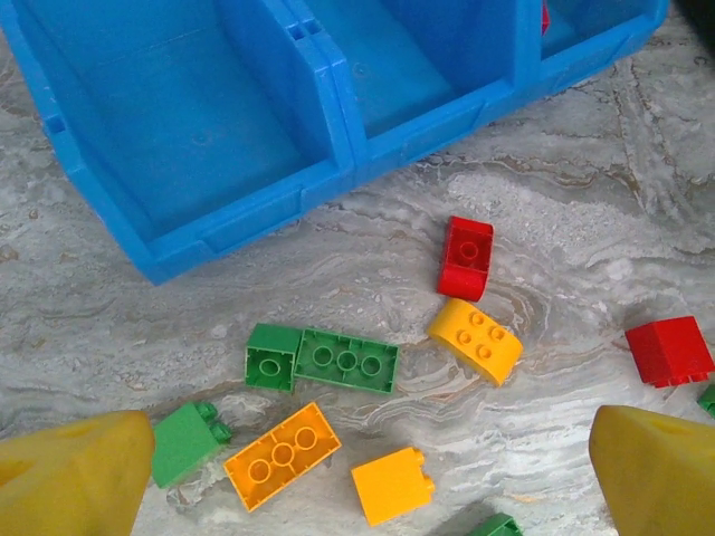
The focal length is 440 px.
Looking from the camera, on which side of the upside-down orange brick at (282, 453) would you find the orange block at (391, 486), right or left?
a) right
b) left
a
Imagine showing someone this image flipped left-to-right; which object would they see farther left, the orange block at (391, 486) or the upside-down orange brick at (282, 453)?
a) the orange block
b) the upside-down orange brick
a
